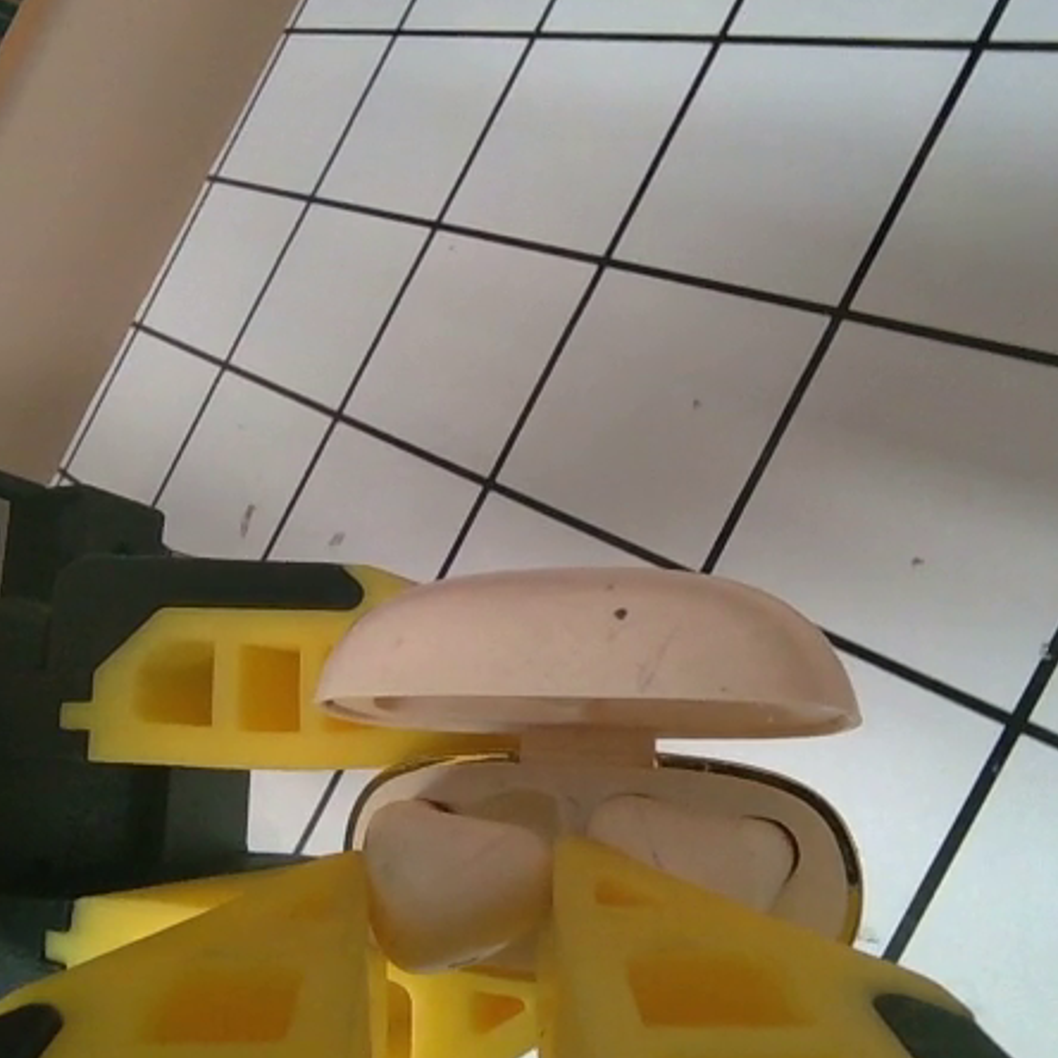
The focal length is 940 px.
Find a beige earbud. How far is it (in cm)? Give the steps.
Pixel: (742, 856)
Edge pixels: (605, 800), (788, 876)
Size in the image = sqrt((788 - 605)^2 + (876 - 800)^2) = 198 px
Real size: about 2.0 cm
Distance from the camera = focal length * real size / size in the image = 940 * 2.0 / 198 = 9.5 cm
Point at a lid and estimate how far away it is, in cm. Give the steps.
Pixel: (537, 651)
Edge pixels: (338, 646), (836, 657)
Size in the image = sqrt((836 - 338)^2 + (657 - 646)^2) = 498 px
Real size: about 4.7 cm
Distance from the camera = focal length * real size / size in the image = 940 * 4.7 / 498 = 8.9 cm
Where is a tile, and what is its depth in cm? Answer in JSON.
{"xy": [797, 146], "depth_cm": 33.9}
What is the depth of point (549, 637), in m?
0.085
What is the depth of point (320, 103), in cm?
52.4
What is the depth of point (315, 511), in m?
0.432
